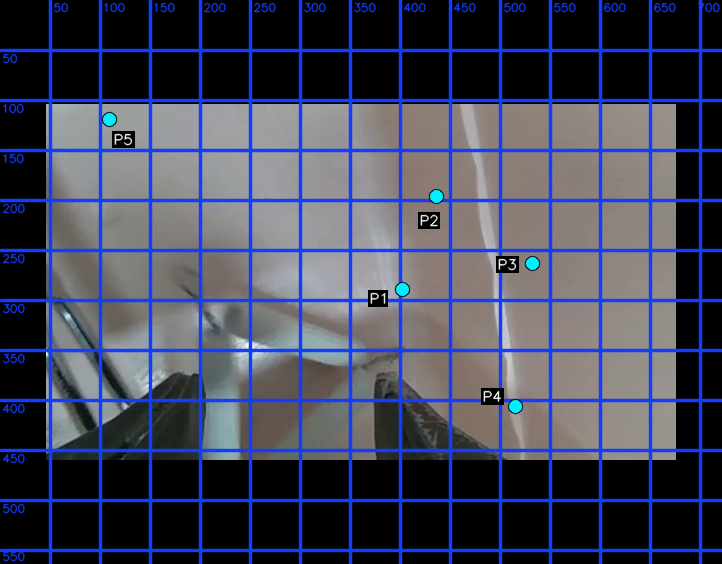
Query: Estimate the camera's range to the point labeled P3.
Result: Roughly 16.0 cm from the viewpoint.
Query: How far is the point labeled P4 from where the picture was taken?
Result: 19.3 cm, roughly.
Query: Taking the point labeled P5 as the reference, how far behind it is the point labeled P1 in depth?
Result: I'd say 5.5 cm.
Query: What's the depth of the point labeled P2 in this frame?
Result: About 17.8 cm from the camera.
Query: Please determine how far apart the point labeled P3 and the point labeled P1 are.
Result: It's about 5.3 cm.
